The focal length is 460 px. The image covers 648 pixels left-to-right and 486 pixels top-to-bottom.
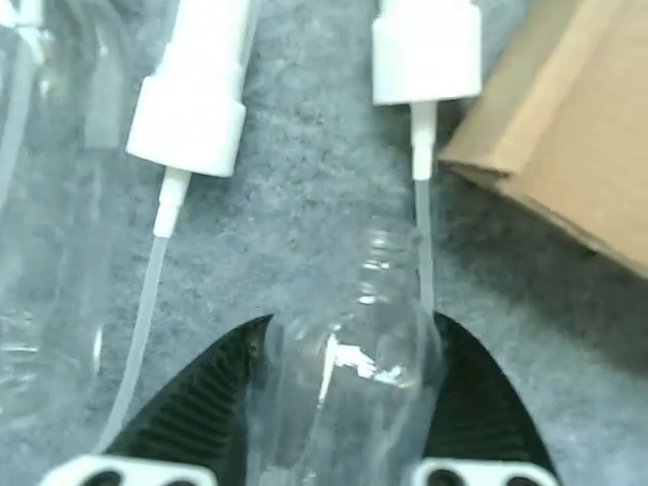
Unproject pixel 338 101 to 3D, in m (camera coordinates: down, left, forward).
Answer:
(-0.034, -0.001, 0.109)

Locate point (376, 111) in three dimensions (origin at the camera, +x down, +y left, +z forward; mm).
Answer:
(-31, -10, 108)

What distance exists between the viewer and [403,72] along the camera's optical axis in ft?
0.284

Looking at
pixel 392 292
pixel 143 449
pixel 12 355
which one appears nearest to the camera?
pixel 143 449

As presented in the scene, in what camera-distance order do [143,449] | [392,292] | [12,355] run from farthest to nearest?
[12,355] → [392,292] → [143,449]

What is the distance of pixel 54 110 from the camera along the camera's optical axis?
0.115m

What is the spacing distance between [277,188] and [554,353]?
83 mm

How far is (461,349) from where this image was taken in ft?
0.347

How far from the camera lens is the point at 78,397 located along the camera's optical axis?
134 mm

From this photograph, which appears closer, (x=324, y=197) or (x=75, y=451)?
(x=324, y=197)

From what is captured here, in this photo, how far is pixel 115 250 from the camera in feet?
0.400

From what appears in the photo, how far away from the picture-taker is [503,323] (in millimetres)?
118

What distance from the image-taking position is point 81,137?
11.6cm

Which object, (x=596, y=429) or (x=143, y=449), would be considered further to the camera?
(x=596, y=429)

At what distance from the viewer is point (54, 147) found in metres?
0.117

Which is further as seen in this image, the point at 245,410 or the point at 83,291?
the point at 83,291

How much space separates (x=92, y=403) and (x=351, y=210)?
0.095 meters

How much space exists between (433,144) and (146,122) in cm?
6.4

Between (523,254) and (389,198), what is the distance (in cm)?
3.6

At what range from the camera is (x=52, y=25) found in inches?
4.35

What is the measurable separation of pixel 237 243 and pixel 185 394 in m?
0.041

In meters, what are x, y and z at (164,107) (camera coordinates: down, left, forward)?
(-0.028, 0.035, 0.094)

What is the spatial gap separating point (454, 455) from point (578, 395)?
0.059m
